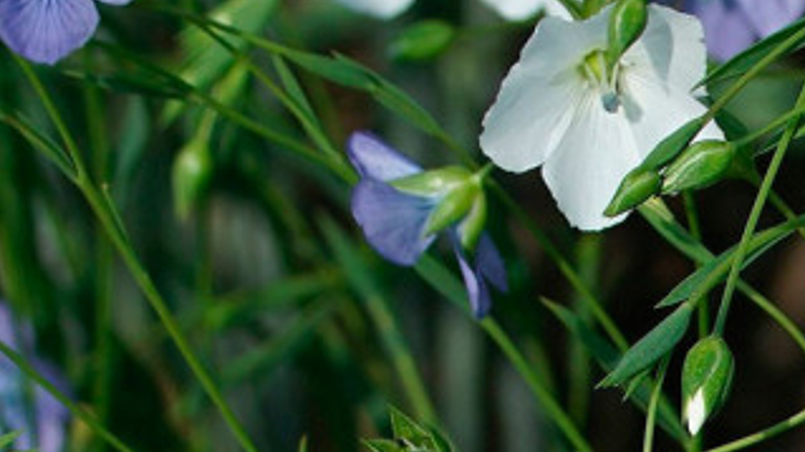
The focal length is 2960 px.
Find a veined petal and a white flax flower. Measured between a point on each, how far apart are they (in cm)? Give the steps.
Veined petal: at (591, 165), depth ≈ 31.1 cm
White flax flower: at (596, 107), depth ≈ 31.3 cm
Offset across the image ≈ 0.6 cm
Depth offset = 31.3 − 31.1 = 0.2 cm
Distance = √(offset across the image² + depth offset²) = √(0.6² + 0.2²) = 0.6 cm
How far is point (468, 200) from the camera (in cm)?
30.8
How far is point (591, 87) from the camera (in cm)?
31.3
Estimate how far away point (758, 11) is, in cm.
39.2
